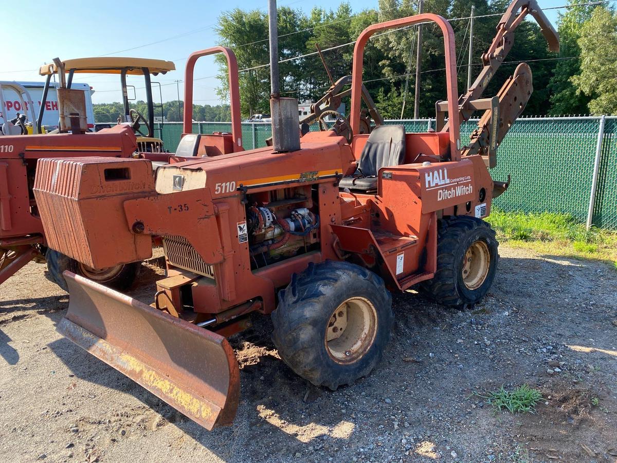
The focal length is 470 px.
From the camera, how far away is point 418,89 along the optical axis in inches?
932

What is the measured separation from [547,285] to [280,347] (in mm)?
3791

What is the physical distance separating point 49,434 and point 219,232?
1.75m

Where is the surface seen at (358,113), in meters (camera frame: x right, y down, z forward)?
(0.58, -1.36, 5.45)

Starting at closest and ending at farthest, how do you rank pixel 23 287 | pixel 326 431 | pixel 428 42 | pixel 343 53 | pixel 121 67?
pixel 326 431 → pixel 23 287 → pixel 121 67 → pixel 428 42 → pixel 343 53

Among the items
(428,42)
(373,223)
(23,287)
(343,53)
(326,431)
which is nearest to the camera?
(326,431)

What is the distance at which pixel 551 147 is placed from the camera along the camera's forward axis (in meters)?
8.50

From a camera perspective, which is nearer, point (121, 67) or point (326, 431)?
point (326, 431)

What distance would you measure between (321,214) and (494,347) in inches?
74.4

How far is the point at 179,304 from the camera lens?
3.47 metres

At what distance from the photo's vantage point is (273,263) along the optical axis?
146 inches

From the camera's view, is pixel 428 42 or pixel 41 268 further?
pixel 428 42

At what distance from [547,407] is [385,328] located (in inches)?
47.6

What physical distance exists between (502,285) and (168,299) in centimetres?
390

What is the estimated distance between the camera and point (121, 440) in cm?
305

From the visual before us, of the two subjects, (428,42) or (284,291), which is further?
(428,42)

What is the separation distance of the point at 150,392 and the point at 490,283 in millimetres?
3525

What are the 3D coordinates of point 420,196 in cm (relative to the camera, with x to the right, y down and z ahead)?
(99, -31, 416)

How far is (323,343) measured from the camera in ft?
10.5

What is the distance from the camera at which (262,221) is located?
3.47 m

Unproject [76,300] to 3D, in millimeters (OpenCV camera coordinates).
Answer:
(-1975, 585, 4008)

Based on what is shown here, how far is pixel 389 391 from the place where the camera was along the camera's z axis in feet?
11.4

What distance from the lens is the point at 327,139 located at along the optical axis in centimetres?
409
